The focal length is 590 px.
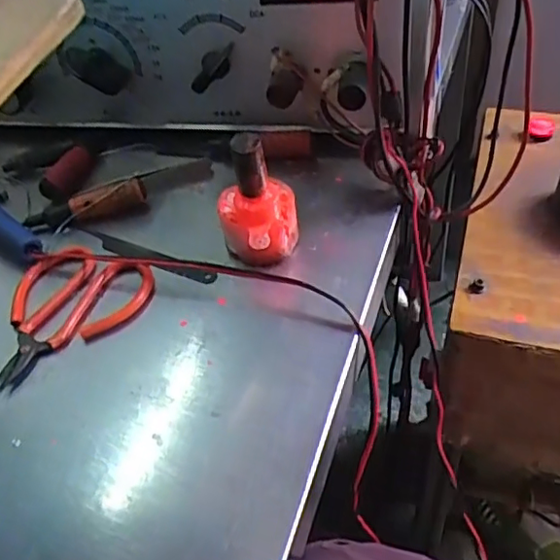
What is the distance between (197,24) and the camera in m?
0.421

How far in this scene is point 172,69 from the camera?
452 mm

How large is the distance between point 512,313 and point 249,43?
28.8 centimetres

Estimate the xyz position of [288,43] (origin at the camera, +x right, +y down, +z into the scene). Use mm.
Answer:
(6, -167, 414)

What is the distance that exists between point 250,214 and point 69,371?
0.135 metres

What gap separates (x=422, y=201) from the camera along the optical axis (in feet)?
1.428

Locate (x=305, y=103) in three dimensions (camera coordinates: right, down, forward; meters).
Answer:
(0.019, -0.131, 0.436)

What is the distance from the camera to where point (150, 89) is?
0.467 meters

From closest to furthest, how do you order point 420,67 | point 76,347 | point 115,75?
point 76,347 < point 420,67 < point 115,75

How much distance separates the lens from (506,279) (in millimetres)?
493

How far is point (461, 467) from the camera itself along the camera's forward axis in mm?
588

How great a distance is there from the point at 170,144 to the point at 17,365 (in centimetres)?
22.7

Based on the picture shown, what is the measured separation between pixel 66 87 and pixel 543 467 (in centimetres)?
54.1

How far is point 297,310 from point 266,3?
0.697 ft

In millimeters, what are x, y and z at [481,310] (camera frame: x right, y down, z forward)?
(162, 25, 471)

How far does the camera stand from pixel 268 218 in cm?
34.5

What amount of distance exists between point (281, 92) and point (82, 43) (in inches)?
6.47

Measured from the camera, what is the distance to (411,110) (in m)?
0.403

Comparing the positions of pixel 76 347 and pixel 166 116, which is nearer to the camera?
pixel 76 347

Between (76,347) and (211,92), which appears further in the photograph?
(211,92)

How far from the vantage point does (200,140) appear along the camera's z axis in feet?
1.553

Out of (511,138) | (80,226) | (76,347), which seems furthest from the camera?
(511,138)

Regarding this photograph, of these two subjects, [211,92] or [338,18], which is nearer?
[338,18]
